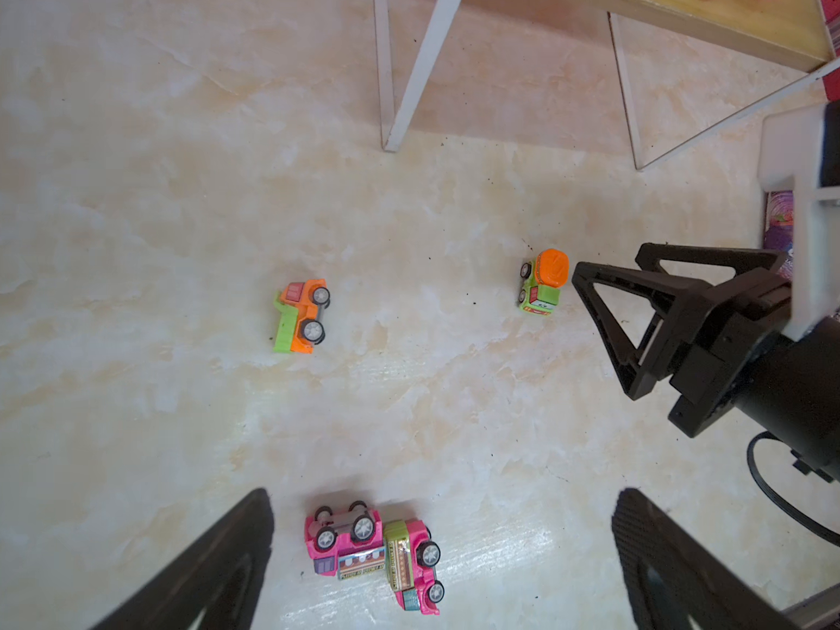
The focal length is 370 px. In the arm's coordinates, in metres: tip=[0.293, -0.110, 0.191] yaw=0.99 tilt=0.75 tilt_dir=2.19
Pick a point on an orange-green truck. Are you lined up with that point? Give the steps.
Orange-green truck: pixel (302, 315)
Spot straight below the gripper: (360, 429)
Gap right in the picture ~ -0.043 m
Gap up in the picture ~ 0.071 m
Picture right, in the arm's axes = (cos(yaw), sin(yaw)) = (cos(0.99), sin(0.99)) = (0.549, 0.836)
Picture up, in the arm's axes = (-sin(yaw), cos(yaw)) = (-0.836, 0.549)
Move = gap right * picture right + gap up * picture up = -0.043 * (0.549, 0.836) + 0.071 * (-0.836, 0.549) = (-0.083, 0.003) m
Target = tip + move = (0.293, -0.110) + (-0.083, 0.003) = (0.210, -0.107) m
Length of the move = sqrt((-0.083)**2 + 0.003**2) = 0.083 m
Lined up (within 0.02 m)? 0.083 >= 0.02, so no
